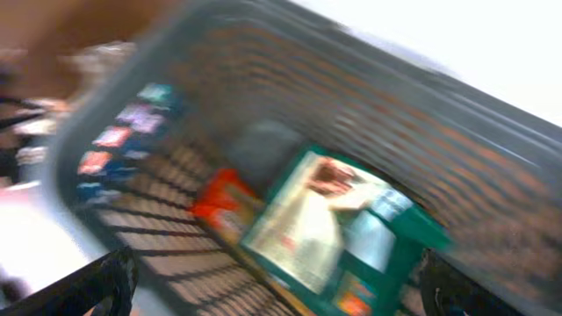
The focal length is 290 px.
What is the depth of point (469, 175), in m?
0.297
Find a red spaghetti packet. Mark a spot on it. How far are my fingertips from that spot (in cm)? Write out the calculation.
Where the fingertips would meet: pixel (277, 262), depth ≈ 9.5 cm
Red spaghetti packet: pixel (97, 159), depth ≈ 30.8 cm
Forward = object depth - fingertip depth = 30.8 - 9.5 = 21.3 cm
Right of the fingertips ≈ -19.7 cm
Down from the fingertips ≈ -3.3 cm
Straight-line distance = √(forward² + right² + down²) = √(21.3² + (-19.7)² + (-3.3)²) = 29.2 cm
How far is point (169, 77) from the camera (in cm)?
33.5
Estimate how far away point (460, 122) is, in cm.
25.1
